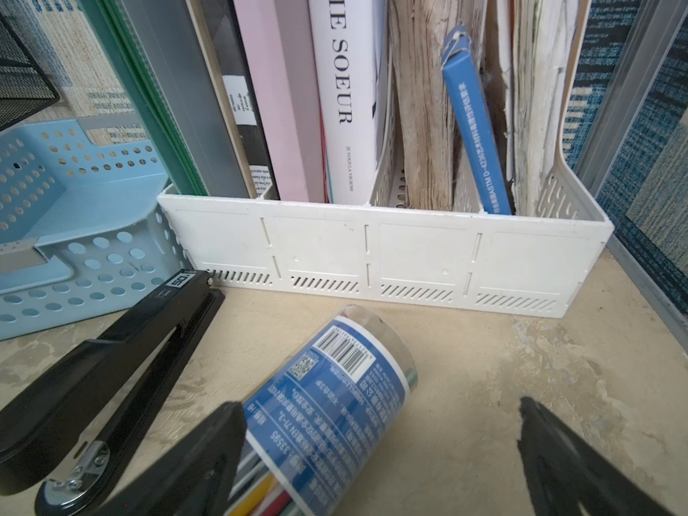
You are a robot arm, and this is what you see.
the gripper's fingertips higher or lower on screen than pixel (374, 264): Lower.
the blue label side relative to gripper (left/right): Left.
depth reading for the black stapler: 16.3 centimetres.
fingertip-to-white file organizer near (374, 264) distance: 14.6 centimetres.
